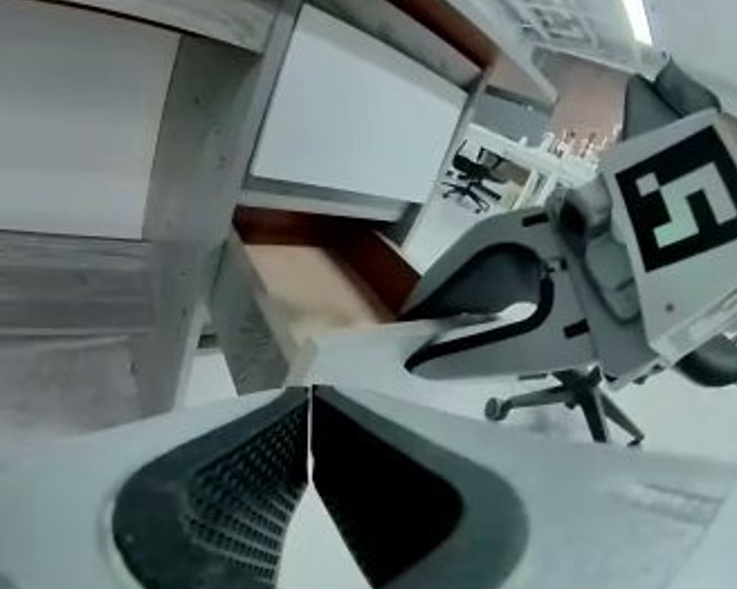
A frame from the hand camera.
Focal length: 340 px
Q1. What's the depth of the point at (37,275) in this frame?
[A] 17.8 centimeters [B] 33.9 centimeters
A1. B

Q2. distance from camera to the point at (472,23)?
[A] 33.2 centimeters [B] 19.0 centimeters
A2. B

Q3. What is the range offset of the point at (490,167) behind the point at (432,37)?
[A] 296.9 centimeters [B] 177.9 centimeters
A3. A

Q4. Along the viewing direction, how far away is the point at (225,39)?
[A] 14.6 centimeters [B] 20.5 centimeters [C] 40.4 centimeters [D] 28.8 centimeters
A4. A

